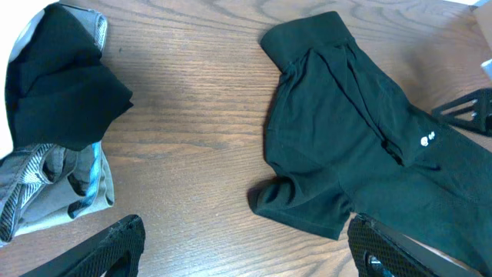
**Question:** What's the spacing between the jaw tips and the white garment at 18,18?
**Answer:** about 23.9 cm

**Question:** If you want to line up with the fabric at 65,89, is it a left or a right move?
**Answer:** left

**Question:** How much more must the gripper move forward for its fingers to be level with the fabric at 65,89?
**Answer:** about 13.8 cm

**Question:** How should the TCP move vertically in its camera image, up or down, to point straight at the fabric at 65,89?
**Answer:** up

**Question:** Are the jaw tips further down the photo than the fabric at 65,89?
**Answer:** yes

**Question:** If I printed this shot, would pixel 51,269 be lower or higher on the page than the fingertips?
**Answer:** lower

